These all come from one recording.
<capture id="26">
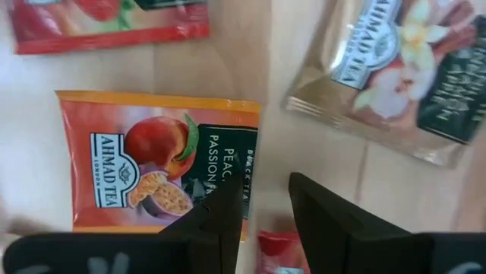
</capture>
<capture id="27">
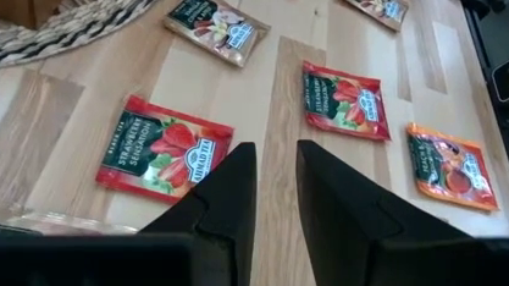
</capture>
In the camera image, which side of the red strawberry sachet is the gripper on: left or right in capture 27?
right
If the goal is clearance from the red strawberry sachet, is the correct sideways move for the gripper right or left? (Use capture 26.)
right
